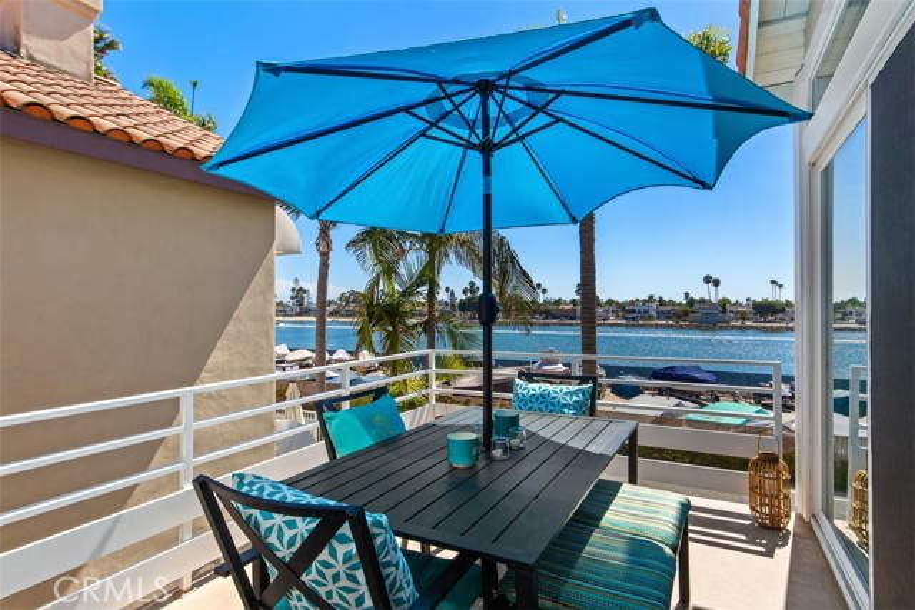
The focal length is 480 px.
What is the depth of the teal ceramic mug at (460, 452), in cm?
218.4
